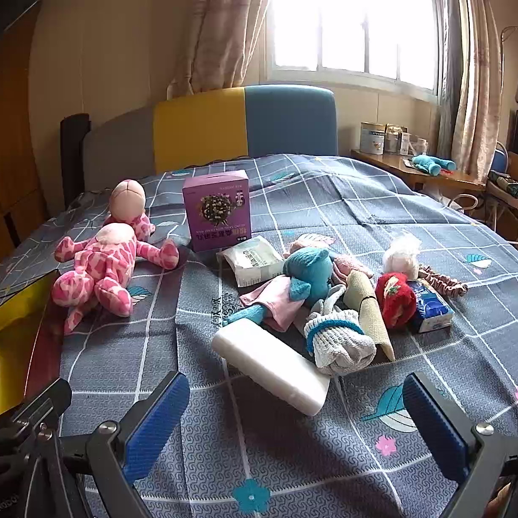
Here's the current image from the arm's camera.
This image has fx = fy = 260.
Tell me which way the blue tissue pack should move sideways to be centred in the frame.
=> left
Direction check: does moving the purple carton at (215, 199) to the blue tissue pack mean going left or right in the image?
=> right
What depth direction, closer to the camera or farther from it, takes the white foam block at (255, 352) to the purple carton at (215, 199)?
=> farther
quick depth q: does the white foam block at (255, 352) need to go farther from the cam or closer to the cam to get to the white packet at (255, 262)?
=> farther
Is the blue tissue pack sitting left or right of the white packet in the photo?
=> right
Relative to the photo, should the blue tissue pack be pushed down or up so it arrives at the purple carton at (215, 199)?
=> up
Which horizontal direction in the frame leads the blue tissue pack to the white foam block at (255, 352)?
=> left
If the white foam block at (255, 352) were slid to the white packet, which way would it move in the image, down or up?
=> up
